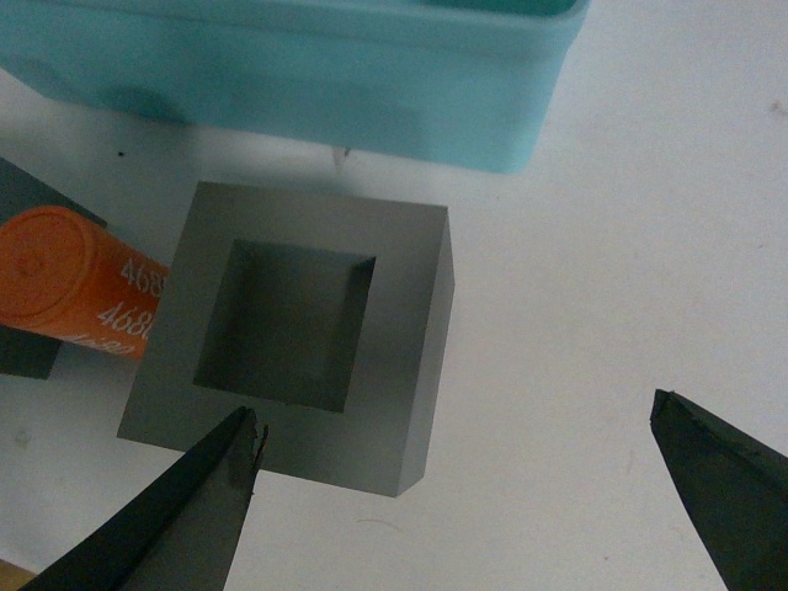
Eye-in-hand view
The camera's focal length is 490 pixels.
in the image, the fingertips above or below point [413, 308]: Below.
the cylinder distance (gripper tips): 14.0 cm.
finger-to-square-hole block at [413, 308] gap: 5.6 cm.
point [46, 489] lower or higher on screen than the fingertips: Lower.
